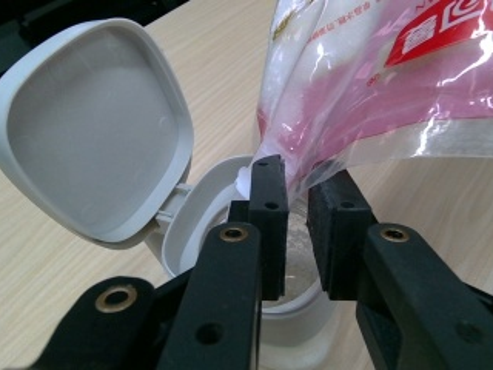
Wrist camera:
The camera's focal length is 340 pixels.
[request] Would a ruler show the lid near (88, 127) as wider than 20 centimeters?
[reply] No
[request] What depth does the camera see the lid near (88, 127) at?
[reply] Looks like 12.1 centimeters.
